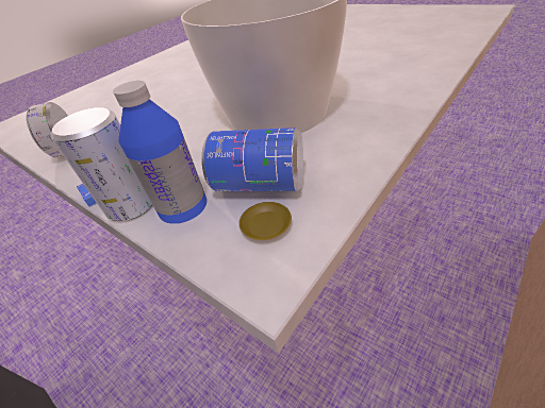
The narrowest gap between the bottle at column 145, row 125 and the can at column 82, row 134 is 0.008 m.
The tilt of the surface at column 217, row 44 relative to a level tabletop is 86 deg.
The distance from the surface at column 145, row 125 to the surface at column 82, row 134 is 0.067 m.
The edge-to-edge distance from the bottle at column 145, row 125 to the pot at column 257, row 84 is 0.110 m.
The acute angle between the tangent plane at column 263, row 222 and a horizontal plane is 0 deg.
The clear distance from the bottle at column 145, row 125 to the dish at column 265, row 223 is 0.057 m.
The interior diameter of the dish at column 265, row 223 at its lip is 0.055 m.
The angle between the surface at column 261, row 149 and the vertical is 55 deg.
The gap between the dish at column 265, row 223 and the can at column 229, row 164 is 0.014 m.
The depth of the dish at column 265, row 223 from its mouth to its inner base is 0.007 m.
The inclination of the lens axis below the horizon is 42 deg.
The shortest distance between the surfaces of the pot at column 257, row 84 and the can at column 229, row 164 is 0.060 m.
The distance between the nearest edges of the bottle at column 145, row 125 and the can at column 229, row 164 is 0.008 m.
